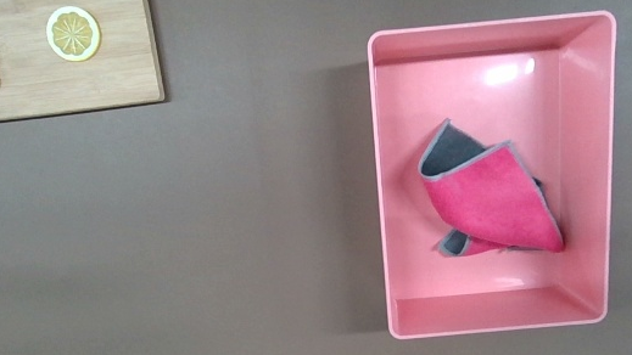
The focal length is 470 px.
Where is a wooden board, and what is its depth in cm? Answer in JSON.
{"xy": [42, 83], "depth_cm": 54.8}
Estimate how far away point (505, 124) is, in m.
0.574
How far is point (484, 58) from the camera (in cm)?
55.6
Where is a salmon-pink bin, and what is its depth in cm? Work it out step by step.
Position in the image: (529, 82)
Opposite edges: (378, 184), (611, 166)
Size in pixels = √((611 - 378)² + (184 - 166)²) = 234 px
True size ≈ 25.7 cm
Distance from the camera = focal length · true size / size in pixels = 470 · 25.7 / 234 = 51.6 cm
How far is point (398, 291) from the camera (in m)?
0.617
